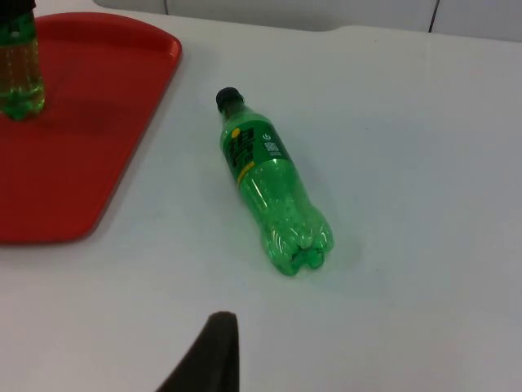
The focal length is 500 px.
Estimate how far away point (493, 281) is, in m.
0.45
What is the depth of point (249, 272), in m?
0.46
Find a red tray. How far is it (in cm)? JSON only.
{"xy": [109, 65], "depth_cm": 66.7}
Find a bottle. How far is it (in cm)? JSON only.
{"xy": [296, 232], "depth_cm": 43.7}
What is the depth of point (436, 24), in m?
0.70
